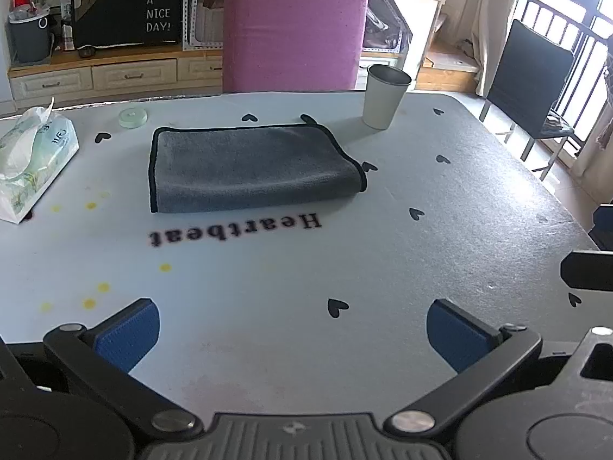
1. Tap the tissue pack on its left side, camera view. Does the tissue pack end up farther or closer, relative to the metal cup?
Closer.
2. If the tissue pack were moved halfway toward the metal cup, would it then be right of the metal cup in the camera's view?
No.
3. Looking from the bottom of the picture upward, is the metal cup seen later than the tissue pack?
Yes.
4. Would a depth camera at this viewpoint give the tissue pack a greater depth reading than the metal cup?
No.
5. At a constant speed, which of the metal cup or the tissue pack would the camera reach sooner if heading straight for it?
The tissue pack.
